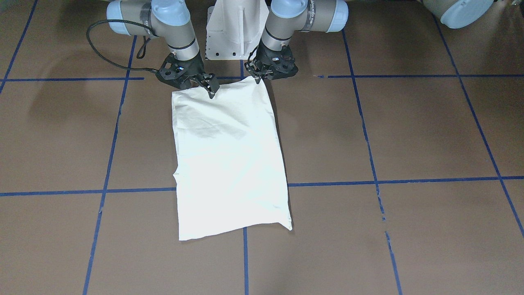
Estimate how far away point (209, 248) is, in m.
0.76
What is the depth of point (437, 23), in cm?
116.3
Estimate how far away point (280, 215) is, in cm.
77.1
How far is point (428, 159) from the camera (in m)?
0.89
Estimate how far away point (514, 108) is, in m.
1.00
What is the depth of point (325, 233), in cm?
78.7
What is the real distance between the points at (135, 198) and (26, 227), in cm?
28.0
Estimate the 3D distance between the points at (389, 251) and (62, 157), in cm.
98.1
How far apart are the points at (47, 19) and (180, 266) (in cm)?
105.3
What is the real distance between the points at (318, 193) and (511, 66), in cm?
94.3
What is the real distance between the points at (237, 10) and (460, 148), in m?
0.85
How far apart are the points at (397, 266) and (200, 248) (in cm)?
52.9
